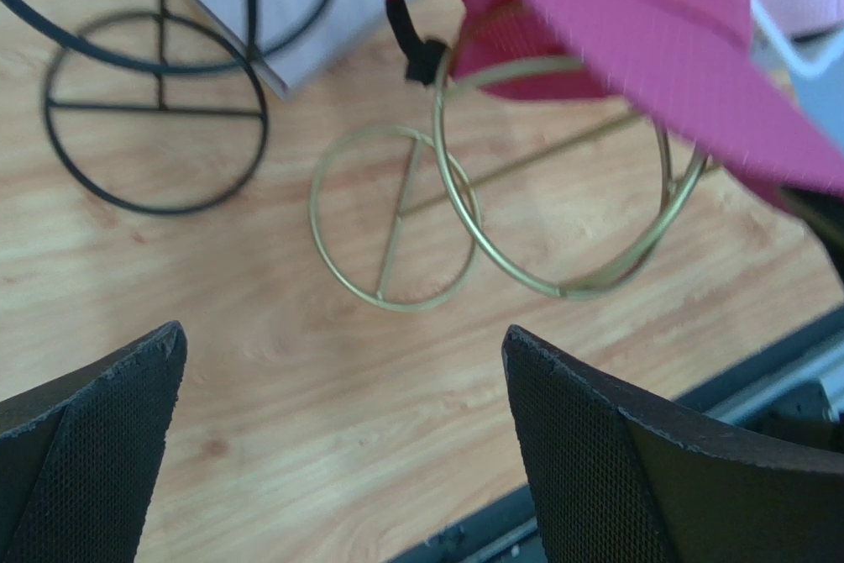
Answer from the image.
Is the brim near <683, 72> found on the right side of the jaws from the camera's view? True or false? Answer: True.
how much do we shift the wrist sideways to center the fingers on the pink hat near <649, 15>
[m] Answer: For the fingers to line up with the pink hat near <649, 15>, the hand should shift 0.107 m right.
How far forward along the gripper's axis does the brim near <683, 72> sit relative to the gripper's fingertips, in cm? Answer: The along-axis distance from the fingertips to the brim near <683, 72> works out to 8.2 cm.
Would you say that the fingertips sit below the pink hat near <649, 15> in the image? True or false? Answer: True.
